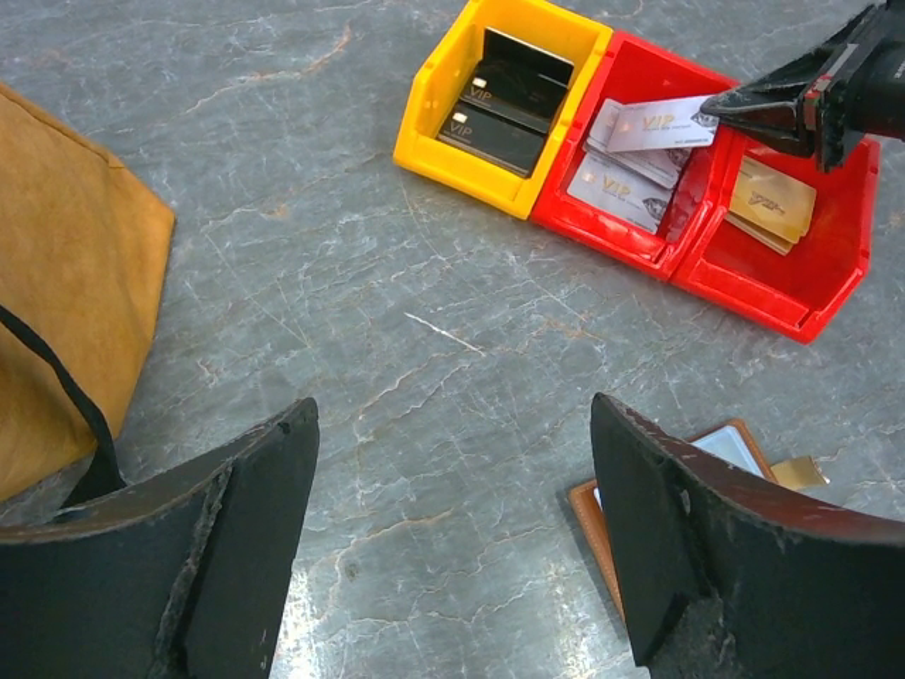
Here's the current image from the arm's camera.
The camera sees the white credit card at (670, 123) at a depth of 44.9 cm.
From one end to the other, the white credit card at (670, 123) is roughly 8.7 cm.
